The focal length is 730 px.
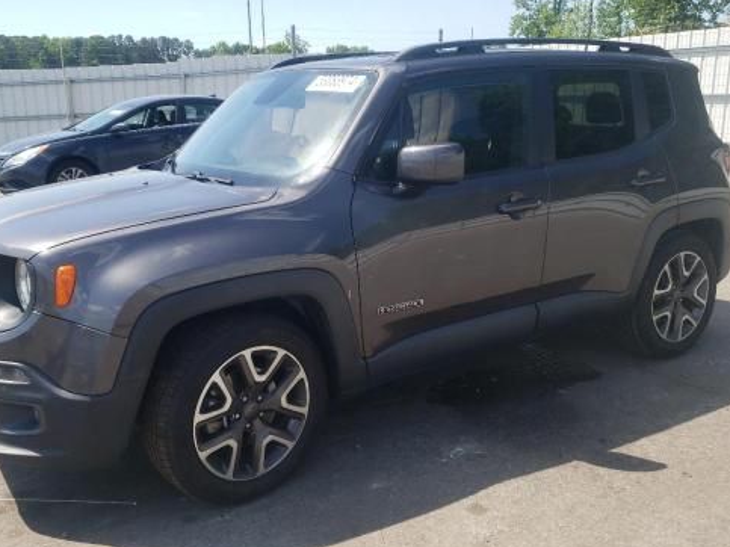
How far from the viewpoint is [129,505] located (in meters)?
3.10

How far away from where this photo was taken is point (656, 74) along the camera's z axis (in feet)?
14.9

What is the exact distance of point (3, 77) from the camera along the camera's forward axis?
21.7 m

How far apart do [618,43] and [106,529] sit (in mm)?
3933

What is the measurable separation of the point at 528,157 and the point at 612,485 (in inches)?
65.6

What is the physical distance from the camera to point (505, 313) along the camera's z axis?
12.7 ft

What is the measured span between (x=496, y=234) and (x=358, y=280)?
85 cm

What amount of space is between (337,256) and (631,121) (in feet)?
7.30

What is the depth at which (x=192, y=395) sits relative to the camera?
2.85m

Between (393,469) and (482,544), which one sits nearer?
(482,544)

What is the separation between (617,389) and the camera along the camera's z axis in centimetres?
432

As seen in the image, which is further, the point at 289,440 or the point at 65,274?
the point at 289,440

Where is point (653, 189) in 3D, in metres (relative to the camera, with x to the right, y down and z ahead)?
(1.69, -0.49, 4.40)

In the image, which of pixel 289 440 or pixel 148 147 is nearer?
pixel 289 440

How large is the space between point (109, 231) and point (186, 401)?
73 cm

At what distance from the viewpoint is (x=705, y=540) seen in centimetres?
286

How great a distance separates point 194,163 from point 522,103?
177 centimetres

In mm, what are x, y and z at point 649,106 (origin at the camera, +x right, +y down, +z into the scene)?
(1696, -999, 4473)

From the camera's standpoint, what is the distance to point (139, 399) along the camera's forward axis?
278cm

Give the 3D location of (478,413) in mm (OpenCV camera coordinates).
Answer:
(613, 759, 4001)

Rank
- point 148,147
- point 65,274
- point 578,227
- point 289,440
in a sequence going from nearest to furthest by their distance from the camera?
point 65,274, point 289,440, point 578,227, point 148,147

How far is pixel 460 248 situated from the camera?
3570 millimetres

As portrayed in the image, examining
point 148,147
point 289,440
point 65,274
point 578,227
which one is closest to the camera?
point 65,274
